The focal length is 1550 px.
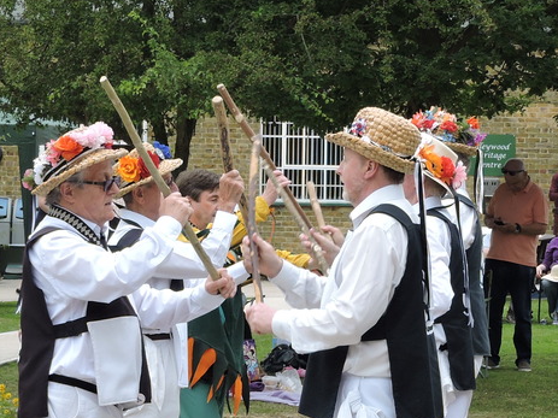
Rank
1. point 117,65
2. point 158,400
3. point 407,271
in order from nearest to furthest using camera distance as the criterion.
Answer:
point 407,271, point 158,400, point 117,65

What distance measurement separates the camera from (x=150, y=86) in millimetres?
12814

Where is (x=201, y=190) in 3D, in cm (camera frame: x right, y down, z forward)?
(-36, -8, 720)

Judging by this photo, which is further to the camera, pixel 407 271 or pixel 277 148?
pixel 277 148

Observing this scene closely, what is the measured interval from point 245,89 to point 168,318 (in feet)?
22.7

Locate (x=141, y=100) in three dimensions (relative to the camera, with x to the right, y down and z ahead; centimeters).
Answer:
(-114, -90, 1295)

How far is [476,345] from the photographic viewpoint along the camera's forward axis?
739cm

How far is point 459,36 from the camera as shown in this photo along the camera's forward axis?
13.4m

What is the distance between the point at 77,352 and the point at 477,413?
762 centimetres

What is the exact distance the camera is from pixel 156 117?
13.5 metres

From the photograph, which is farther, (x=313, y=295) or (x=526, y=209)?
(x=526, y=209)

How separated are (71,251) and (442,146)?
200 cm

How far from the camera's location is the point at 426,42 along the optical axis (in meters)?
13.7

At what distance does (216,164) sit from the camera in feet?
92.6

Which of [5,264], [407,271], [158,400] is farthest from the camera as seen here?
[5,264]

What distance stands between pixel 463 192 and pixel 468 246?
0.40 metres

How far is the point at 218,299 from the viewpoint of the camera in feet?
18.3

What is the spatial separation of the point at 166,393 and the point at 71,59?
7333 millimetres

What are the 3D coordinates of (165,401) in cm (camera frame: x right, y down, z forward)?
(-47, 81, 645)

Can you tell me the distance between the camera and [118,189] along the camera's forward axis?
5895 millimetres

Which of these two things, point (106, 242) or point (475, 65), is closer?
point (106, 242)

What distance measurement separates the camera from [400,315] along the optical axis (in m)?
5.21

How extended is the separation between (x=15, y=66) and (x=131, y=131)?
860 cm
